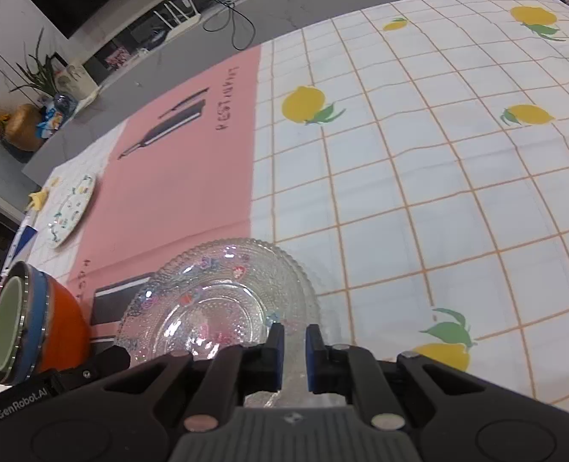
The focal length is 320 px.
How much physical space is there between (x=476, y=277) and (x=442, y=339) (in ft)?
0.138

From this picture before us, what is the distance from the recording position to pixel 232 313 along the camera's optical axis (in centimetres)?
18.0

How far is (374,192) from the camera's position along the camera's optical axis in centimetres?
21.9

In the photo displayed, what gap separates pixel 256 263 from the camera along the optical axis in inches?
7.27

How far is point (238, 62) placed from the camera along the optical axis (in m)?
0.438

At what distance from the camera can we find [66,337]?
24.0 centimetres

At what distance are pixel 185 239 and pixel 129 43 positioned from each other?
5.546 ft

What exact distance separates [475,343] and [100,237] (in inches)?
15.90

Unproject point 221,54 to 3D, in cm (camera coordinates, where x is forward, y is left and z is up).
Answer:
(125.0, 28.4, 78.8)

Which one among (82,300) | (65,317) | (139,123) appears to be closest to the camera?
(65,317)

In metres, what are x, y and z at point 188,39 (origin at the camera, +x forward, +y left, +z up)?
(1.172, 0.422, 0.844)

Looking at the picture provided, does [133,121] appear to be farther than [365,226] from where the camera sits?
Yes

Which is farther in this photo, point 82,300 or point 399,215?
point 82,300

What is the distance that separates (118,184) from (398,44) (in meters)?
0.401

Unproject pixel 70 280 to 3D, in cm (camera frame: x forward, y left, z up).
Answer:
(35.1, 28.5, -5.9)

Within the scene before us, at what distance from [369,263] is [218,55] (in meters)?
1.374

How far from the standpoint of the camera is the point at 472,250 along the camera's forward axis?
0.554 ft

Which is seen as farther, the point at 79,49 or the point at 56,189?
the point at 79,49

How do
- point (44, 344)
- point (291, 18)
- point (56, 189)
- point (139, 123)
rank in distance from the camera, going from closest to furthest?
1. point (44, 344)
2. point (139, 123)
3. point (56, 189)
4. point (291, 18)

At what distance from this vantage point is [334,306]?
7.50 inches

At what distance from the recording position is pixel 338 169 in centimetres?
24.3

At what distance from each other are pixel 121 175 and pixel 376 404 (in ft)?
1.473

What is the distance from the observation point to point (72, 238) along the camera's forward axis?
0.402 m
